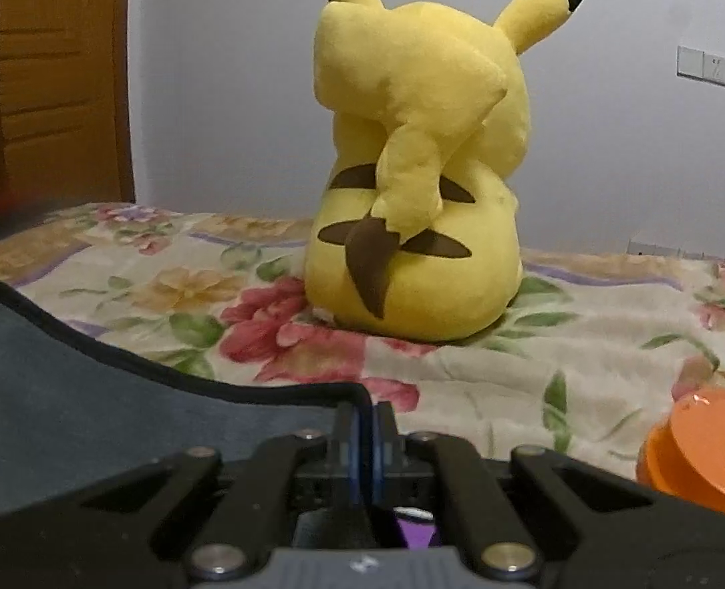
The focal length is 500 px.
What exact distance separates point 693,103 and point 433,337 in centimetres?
121.6

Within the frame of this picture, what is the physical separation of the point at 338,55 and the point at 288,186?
1211mm

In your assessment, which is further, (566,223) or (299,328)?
(566,223)

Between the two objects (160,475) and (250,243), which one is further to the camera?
(250,243)

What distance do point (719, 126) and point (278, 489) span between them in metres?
1.546

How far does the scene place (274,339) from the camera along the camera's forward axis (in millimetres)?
487

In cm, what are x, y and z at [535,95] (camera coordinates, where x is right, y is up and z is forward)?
(48.6, 56.2, 125.8)

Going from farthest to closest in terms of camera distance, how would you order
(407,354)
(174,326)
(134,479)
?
(174,326), (407,354), (134,479)

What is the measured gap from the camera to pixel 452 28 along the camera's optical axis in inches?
16.65

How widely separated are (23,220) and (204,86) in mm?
1013

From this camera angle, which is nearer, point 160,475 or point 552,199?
point 160,475

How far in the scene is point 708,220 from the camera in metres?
1.205

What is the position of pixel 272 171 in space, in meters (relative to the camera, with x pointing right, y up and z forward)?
(-0.301, 0.409, 1.604)

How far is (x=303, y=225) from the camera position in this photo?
809 mm

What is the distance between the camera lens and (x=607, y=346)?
47.5 cm

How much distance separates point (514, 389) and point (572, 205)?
1.095 metres

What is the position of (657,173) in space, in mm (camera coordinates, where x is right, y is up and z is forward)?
(850, 351, 1215)

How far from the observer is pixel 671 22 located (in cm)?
103.4

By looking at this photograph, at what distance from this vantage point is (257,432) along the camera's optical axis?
0.527 feet

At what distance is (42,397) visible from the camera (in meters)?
0.180

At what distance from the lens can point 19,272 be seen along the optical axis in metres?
0.583

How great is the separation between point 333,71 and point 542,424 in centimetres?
36.3

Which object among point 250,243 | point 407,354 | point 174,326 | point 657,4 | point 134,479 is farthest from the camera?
point 657,4
